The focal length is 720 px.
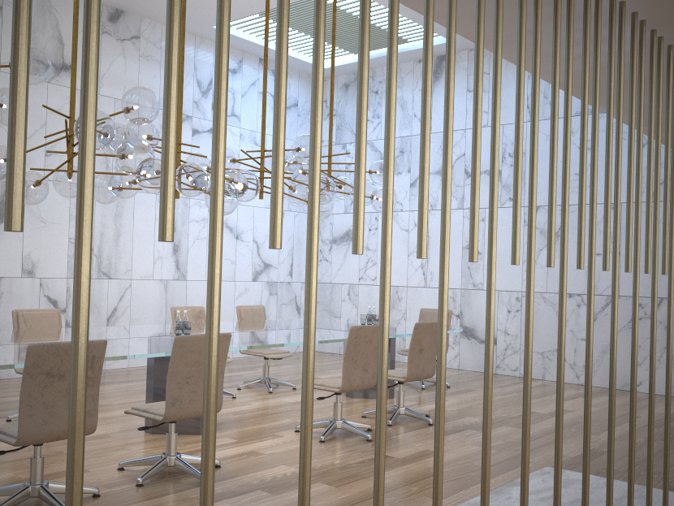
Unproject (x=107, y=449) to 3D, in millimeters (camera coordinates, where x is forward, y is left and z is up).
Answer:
(5520, 1786, -1530)

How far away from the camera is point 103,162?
31.9 feet

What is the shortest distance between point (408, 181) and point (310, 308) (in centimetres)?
1082

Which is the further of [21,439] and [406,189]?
[406,189]

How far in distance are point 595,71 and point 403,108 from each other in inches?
387

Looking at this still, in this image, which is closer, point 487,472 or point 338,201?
point 487,472

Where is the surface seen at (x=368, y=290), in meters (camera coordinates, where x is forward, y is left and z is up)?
(12.43, -0.54, -0.64)

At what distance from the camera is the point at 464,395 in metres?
8.82

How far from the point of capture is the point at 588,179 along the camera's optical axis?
10.1 metres

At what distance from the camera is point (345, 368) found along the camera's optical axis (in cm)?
609

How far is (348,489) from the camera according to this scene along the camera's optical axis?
4764 mm

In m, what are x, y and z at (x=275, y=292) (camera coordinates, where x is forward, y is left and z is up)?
(12.39, 1.06, -0.69)

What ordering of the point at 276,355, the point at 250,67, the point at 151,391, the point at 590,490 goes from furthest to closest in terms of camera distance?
the point at 250,67, the point at 276,355, the point at 151,391, the point at 590,490

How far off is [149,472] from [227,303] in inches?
270

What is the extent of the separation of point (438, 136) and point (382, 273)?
10449mm

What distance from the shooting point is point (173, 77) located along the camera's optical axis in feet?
3.55

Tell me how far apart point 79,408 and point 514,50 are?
2974 mm

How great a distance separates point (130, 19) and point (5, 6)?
6.00 ft

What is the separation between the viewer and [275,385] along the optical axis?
8995 mm

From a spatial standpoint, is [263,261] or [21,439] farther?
[263,261]

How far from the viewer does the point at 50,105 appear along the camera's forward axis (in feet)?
29.9

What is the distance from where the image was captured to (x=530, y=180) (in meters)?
2.10

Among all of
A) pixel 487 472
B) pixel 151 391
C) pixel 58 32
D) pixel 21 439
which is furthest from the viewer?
pixel 58 32
